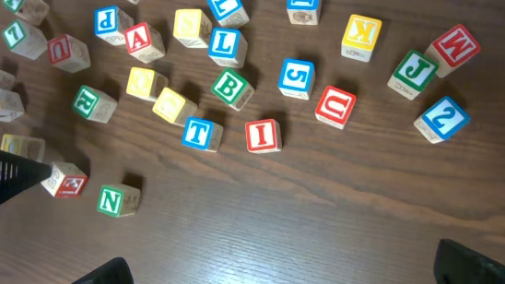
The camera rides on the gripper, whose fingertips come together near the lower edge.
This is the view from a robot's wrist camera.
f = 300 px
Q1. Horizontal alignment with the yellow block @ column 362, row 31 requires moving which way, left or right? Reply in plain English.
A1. With respect to the fingers, the yellow block @ column 362, row 31 is located on the right.

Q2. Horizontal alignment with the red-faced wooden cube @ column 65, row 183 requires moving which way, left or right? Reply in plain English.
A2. With respect to the fingers, the red-faced wooden cube @ column 65, row 183 is located on the left.

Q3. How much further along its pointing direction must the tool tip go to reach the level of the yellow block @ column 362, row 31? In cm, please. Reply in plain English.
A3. To be level with the yellow block @ column 362, row 31, the gripper must still advance 23.4 centimeters.

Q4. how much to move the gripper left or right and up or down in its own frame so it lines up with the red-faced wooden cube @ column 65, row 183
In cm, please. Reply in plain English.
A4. The in-plane displacement from the gripper axis to the red-faced wooden cube @ column 65, row 183 amounts to 24.2 centimeters left and 9.2 centimeters down.

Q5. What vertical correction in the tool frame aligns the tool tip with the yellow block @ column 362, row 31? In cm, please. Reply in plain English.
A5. The TCP, moving up or down in the tool frame to center on the yellow block @ column 362, row 31, needs to go 6.8 centimeters up.

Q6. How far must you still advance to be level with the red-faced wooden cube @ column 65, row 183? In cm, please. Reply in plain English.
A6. Ignoring sideways offset, the red-faced wooden cube @ column 65, row 183 is ahead of the fingertips along the approach axis by 23.1 centimeters.

